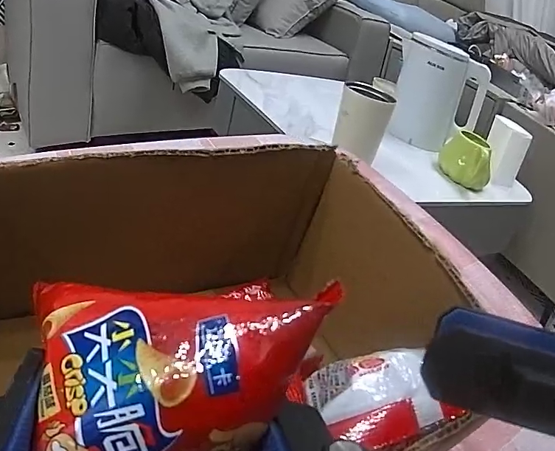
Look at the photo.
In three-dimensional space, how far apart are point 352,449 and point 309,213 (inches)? About 9.4 in
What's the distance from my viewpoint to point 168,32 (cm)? About 150.9 cm
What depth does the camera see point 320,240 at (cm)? About 31.2 cm
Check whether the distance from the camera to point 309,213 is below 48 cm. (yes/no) Yes
